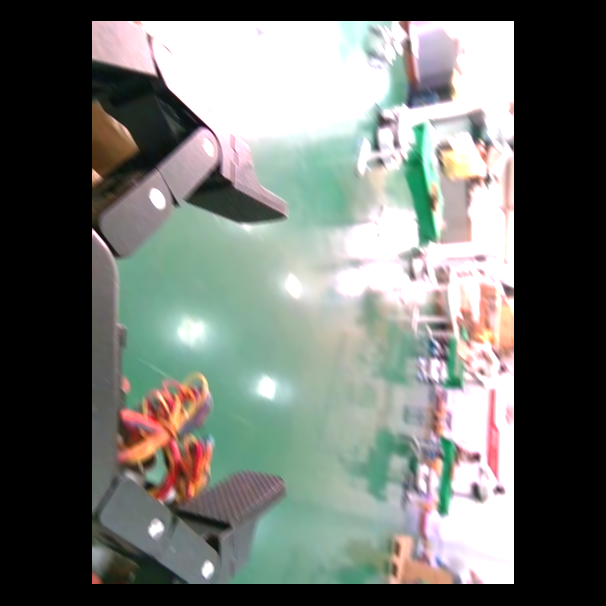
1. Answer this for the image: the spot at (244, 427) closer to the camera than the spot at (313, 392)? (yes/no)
Yes
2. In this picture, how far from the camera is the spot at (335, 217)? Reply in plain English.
Around 326 cm.
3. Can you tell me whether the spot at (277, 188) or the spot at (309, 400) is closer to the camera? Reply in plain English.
Going with the spot at (277, 188).
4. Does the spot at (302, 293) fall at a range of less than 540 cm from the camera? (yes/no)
Yes
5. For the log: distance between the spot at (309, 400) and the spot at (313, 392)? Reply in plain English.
Approximately 8 cm.
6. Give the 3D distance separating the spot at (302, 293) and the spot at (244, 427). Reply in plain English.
104 cm or so.
